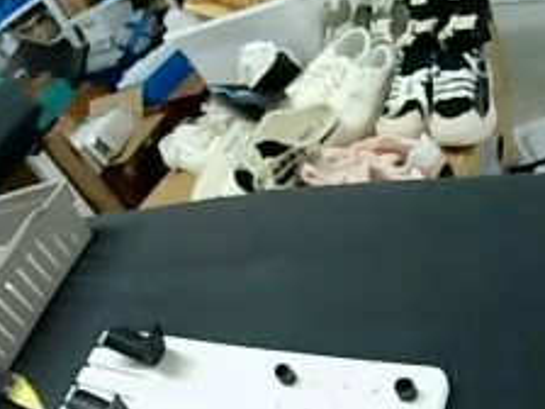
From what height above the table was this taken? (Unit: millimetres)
265
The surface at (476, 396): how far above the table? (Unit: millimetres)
0
